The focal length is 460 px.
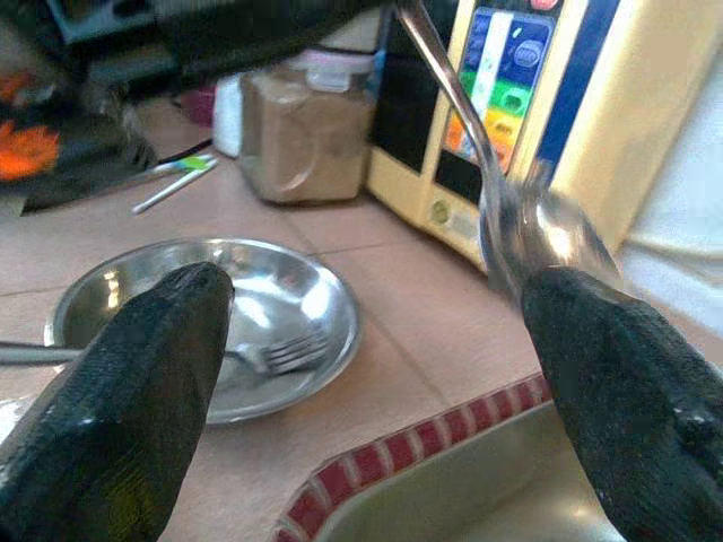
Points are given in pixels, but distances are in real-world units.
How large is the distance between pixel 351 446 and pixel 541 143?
224mm

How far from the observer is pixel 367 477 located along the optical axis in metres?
0.223

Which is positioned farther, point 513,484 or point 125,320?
point 513,484

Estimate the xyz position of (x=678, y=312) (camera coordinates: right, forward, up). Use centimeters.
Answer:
(27.8, 38.5, -4.2)

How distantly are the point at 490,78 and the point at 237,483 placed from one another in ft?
0.987

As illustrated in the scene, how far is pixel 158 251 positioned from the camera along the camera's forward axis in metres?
0.284

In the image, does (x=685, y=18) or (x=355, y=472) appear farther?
(x=685, y=18)

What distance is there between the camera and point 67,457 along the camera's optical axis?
0.052 metres

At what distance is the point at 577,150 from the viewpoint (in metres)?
0.280

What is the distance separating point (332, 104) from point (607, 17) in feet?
0.729

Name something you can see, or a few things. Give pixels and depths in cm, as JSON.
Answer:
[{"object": "steel dish", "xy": [263, 303], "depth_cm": 30.0}]

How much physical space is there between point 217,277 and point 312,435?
0.524ft

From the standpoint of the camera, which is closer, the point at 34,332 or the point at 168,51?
the point at 168,51

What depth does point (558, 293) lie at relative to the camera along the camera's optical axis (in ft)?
0.283

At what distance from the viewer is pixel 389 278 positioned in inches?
14.38

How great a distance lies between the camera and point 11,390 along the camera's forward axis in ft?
0.714

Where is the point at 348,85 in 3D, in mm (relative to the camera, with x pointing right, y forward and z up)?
(-9, 399, 159)

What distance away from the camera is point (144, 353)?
6.3 cm
